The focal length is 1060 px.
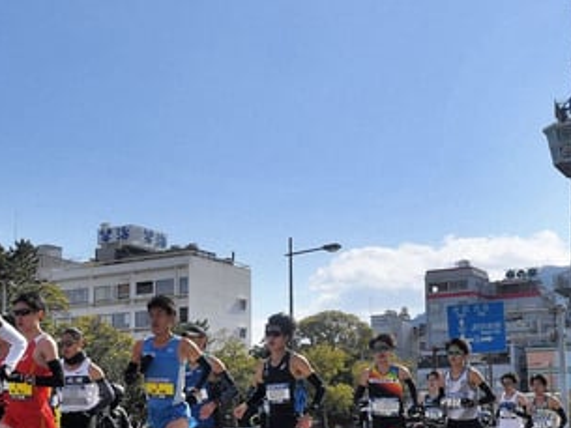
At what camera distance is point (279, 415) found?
9.84 meters

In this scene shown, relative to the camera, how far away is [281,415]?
983 cm

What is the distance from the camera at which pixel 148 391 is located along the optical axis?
9645 mm

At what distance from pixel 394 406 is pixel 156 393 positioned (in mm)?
4148

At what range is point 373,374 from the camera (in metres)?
13.1

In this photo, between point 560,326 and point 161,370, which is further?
point 560,326

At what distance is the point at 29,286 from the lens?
200ft

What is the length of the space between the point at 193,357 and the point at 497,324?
156ft

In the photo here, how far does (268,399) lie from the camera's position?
9.96m

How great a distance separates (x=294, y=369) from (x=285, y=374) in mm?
116

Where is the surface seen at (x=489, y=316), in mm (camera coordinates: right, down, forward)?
(10614, 5396, 55950)

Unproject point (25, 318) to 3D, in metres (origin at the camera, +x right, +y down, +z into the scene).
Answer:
(-2.15, 0.87, 8.60)

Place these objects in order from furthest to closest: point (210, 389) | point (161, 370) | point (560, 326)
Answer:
point (560, 326)
point (210, 389)
point (161, 370)

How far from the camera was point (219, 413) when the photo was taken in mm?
12314

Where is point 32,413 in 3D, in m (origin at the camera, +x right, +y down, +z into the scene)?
(-1.96, 1.56, 8.05)

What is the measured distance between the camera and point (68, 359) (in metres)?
10.2

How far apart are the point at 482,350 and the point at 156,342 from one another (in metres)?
47.2

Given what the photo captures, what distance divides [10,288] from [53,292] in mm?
13746

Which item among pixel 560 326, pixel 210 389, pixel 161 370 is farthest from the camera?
pixel 560 326

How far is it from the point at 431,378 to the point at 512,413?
134 centimetres

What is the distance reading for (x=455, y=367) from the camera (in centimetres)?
1326
